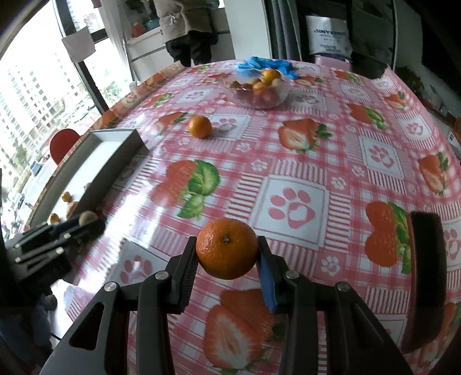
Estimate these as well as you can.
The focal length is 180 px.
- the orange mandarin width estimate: 1.5 in.
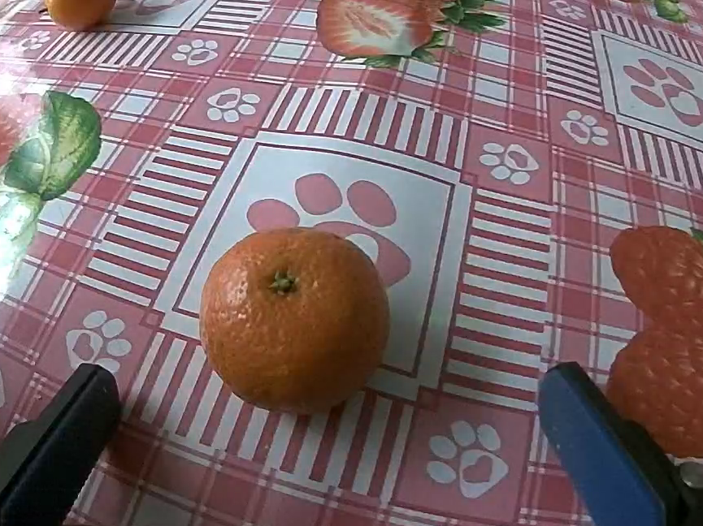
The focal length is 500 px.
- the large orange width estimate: 1.5 in.
